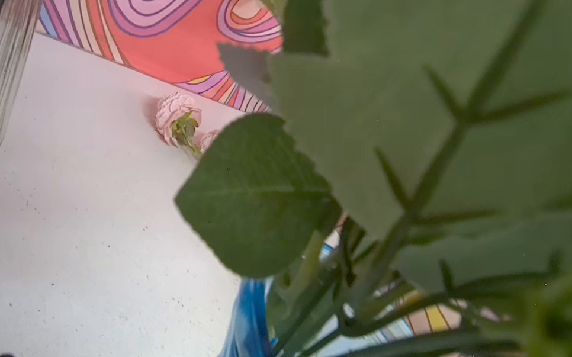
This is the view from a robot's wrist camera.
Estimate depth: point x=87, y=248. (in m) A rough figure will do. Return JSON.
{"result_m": 0.34}
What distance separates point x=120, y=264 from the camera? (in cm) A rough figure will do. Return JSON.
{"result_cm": 35}
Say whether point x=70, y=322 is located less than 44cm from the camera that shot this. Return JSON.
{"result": true}
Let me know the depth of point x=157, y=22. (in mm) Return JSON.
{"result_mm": 628}
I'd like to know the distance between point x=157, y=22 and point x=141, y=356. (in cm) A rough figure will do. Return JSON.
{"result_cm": 50}
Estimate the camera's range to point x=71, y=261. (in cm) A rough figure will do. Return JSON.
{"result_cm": 32}
